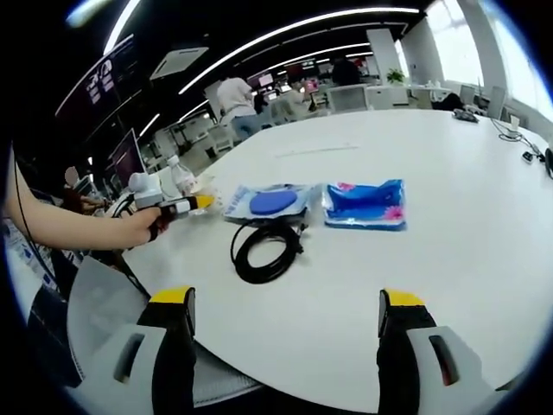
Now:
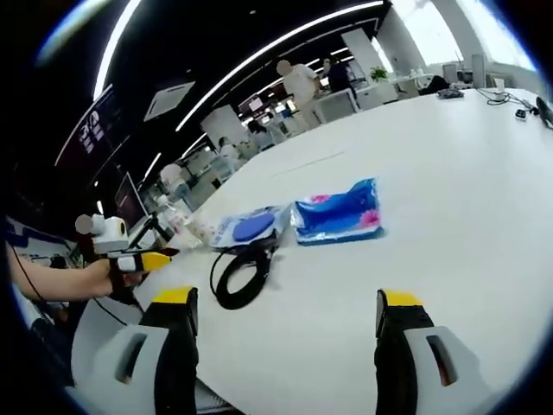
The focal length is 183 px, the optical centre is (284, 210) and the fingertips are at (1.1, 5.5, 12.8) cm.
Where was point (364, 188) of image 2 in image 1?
[393, 186]
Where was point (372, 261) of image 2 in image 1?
[397, 251]
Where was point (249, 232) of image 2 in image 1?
[270, 206]
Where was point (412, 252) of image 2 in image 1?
[429, 249]
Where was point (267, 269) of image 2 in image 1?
[297, 246]
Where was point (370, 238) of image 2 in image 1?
[394, 230]
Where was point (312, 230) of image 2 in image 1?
[340, 214]
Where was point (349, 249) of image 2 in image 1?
[375, 238]
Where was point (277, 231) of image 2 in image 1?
[308, 210]
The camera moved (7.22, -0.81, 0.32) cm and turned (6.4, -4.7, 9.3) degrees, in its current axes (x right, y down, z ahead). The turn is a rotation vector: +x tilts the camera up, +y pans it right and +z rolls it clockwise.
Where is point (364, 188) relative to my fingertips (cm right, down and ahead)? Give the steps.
In image 1: (393, 186)
Lens distortion: too large to triangulate
Depth: about 22.6 cm
Right of the camera: about 10.6 cm
Down from the camera: about -2.9 cm
From the fingertips = (right, down, depth) - fingertips = (10.6, -2.9, 22.6) - (1.1, 5.5, 12.8) = (9.5, -8.4, 9.8) cm
Between the fingers? no
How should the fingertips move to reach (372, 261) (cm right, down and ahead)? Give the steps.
In image 1: (397, 251)
Lens distortion: too large to triangulate
Depth: about 18.0 cm
Right of the camera: about 9.8 cm
Down from the camera: about 5.6 cm
From the fingertips = (right, down, depth) - fingertips = (9.8, 5.6, 18.0) - (1.1, 5.5, 12.8) = (8.7, 0.1, 5.2) cm
Between the fingers? no
